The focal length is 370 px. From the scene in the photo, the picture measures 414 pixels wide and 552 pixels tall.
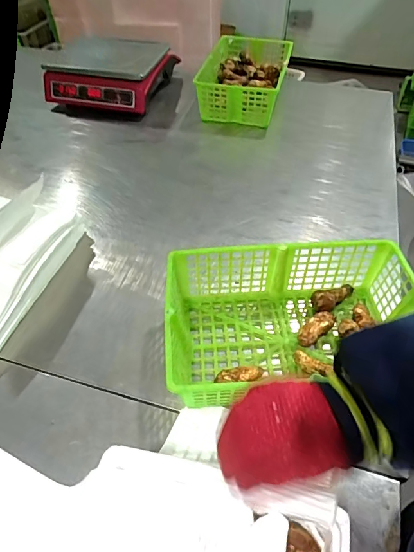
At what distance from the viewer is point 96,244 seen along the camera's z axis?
27.83 inches

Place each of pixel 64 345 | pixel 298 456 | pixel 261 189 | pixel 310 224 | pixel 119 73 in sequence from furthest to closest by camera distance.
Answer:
1. pixel 119 73
2. pixel 261 189
3. pixel 310 224
4. pixel 64 345
5. pixel 298 456

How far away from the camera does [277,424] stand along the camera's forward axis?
0.280 m

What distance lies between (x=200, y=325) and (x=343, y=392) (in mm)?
311

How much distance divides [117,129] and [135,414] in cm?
72.0

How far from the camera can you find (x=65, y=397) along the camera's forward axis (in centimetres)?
52.1

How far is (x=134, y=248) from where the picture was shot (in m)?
0.701

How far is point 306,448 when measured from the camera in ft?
0.899

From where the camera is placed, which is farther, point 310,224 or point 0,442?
point 310,224

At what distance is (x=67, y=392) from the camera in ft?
1.729

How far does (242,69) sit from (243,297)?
759 mm

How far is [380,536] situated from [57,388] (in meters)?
0.441

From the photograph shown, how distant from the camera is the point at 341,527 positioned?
0.319 metres

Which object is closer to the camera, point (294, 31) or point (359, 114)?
point (359, 114)

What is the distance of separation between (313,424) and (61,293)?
0.498 m

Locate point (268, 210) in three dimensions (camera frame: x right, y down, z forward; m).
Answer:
(0.126, -0.135, 0.765)

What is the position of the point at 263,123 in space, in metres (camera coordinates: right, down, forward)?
(0.141, -0.377, 0.926)

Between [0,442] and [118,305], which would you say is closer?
[0,442]

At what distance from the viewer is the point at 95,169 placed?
33.57 inches

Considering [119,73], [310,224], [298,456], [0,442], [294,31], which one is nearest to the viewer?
[298,456]

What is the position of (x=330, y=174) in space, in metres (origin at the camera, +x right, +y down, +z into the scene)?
(0.275, -0.228, 0.835)

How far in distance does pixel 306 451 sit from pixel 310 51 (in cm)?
266.9

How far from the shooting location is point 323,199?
0.778 metres
